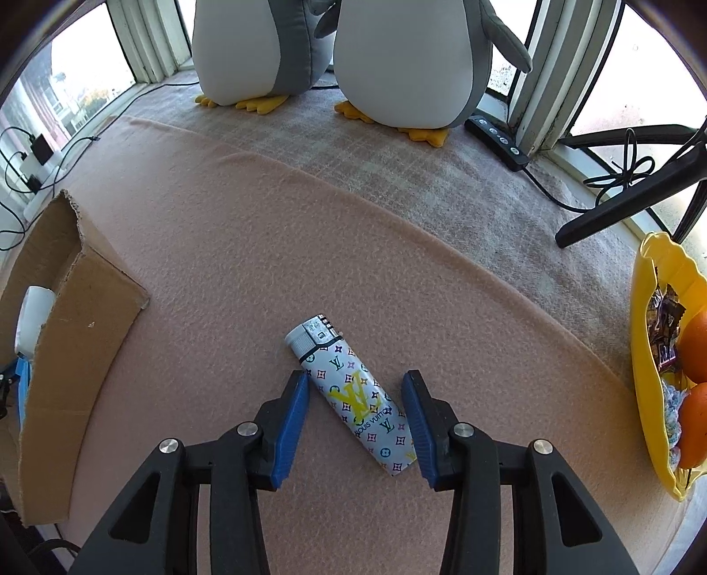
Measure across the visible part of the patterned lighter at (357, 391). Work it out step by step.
Actual span ≈ 2.3 cm
Edges: (335, 410), (374, 378)
Span in the image = √((374 − 335)² + (410 − 378)²) = 50 px
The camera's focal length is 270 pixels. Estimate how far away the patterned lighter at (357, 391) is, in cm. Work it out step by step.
Depth = focal length × actual span / span in the image = 270 × 2.3 / 50 = 12.4 cm
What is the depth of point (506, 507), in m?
0.098
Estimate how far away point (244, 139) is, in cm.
19.5
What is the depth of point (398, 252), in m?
0.149
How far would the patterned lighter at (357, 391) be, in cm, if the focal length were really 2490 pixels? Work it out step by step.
Depth = focal length × actual span / span in the image = 2490 × 2.3 / 50 = 114.5 cm
